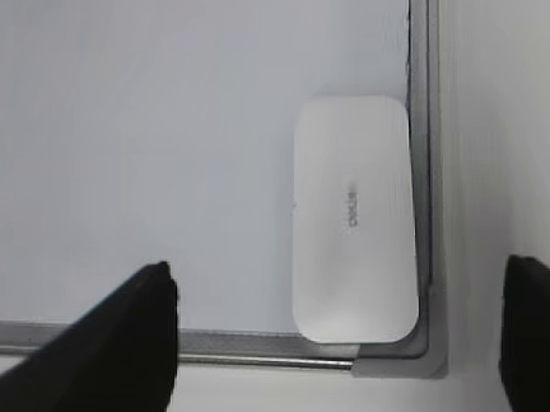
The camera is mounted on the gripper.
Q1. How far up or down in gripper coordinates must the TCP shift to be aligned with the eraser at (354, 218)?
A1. down by 0.09 m

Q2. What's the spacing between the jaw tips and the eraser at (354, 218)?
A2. 0.21 m

